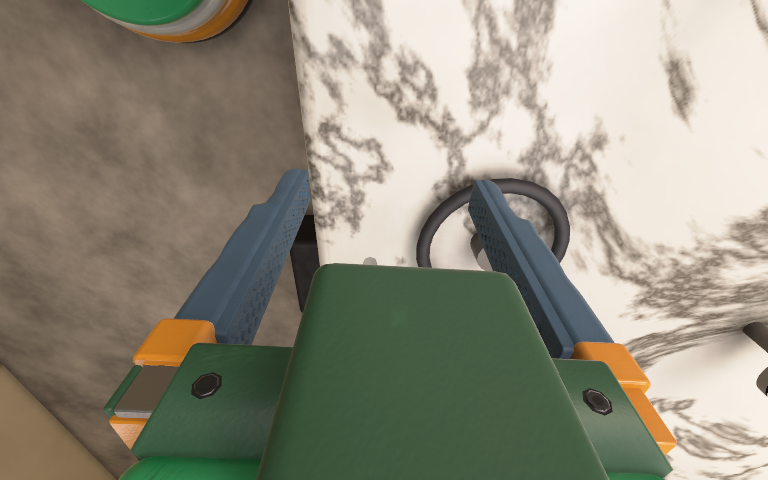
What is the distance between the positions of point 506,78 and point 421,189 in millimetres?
81

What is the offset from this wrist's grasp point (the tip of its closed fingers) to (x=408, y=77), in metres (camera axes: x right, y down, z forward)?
(0.010, -0.067, 0.021)

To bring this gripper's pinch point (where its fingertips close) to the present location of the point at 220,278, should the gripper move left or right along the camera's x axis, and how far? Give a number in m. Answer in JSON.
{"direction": "left", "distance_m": 0.049}

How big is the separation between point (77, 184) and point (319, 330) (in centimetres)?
138.2

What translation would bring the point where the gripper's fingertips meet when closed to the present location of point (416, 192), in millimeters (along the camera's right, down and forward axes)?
(19, -7, 60)

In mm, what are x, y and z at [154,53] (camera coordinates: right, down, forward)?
(-583, -474, 846)

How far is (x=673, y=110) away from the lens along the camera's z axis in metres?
0.202

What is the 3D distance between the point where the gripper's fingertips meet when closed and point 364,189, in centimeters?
6.1

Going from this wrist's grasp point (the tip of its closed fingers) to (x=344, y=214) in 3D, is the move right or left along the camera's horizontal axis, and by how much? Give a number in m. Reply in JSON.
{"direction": "left", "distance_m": 0.031}

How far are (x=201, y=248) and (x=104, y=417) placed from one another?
1.347 metres

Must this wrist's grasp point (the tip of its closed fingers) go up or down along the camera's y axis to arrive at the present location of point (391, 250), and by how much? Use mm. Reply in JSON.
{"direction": "down", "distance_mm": 33}

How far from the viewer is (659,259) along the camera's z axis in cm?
26.5

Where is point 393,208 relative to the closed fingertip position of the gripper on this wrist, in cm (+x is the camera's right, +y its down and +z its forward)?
(0.3, 0.3, 6.7)

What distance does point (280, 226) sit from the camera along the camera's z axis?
0.118 m

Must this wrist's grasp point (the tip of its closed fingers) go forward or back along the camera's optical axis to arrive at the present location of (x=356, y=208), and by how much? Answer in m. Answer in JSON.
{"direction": "forward", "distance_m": 0.066}

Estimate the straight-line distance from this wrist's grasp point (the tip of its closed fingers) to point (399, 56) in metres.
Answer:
0.077

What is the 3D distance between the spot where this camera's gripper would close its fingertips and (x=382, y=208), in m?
0.067

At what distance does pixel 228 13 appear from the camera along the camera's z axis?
2.353 feet

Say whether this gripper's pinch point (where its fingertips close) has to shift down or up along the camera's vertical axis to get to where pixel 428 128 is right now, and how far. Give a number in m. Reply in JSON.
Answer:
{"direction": "up", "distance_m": 0.043}

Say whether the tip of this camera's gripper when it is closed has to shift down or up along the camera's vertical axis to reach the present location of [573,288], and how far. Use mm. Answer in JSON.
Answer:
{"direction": "down", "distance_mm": 39}
